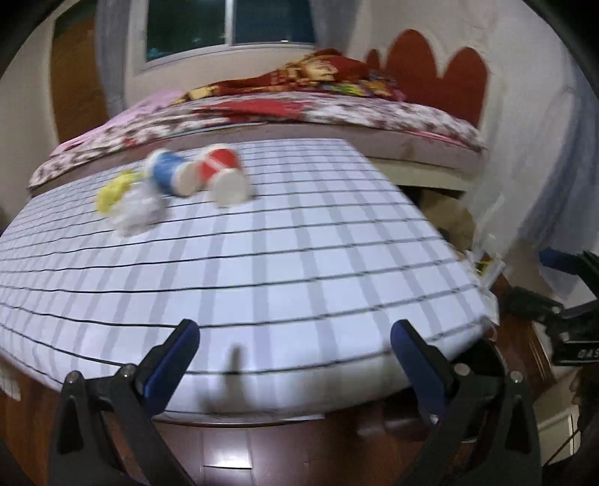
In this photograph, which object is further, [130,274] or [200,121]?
[200,121]

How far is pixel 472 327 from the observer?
152 millimetres

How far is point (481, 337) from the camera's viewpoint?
0.154m

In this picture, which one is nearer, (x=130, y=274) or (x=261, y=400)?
(x=261, y=400)

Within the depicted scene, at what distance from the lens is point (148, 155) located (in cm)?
52.0

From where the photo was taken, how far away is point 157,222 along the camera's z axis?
0.871 feet

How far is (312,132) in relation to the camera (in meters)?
0.568

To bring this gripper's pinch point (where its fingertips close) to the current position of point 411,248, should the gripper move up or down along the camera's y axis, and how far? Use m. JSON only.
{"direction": "up", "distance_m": 0.041}

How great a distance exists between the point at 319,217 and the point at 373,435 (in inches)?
20.54

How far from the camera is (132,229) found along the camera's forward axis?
0.806 ft

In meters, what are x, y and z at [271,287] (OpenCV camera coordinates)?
(-0.018, 0.027, 0.190)

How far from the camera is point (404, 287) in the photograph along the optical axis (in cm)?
18.6

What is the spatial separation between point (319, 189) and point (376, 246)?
13.3 centimetres

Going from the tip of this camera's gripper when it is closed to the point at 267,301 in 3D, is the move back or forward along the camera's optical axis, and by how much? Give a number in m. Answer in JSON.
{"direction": "forward", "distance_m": 0.049}

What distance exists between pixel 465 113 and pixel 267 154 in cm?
97.6

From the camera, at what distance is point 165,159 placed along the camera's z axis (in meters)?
0.285

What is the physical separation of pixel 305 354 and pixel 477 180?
111.8cm

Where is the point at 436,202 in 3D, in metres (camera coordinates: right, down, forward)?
(0.646, -0.238, 0.865)

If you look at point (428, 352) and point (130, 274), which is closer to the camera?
point (428, 352)

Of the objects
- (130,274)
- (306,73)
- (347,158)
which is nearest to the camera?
(130,274)

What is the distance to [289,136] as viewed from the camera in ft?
1.857

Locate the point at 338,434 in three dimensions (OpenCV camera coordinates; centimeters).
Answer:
(10.8, 42.2, 40.7)

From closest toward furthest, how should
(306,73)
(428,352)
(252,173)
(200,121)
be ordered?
(428,352) → (252,173) → (200,121) → (306,73)

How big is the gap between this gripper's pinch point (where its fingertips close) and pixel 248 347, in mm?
48

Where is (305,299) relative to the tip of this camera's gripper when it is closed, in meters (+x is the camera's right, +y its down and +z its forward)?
(0.010, 0.001, 0.050)

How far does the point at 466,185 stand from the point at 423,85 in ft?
2.139

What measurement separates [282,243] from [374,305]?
0.110 meters
